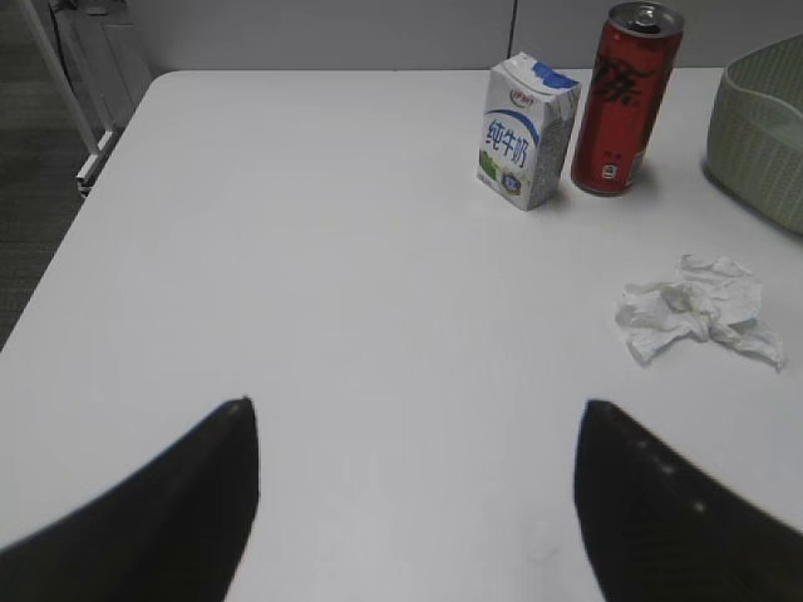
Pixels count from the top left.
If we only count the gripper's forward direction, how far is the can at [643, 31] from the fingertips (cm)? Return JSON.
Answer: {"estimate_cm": 36.9}
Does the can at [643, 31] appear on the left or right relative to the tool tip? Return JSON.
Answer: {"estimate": "right"}
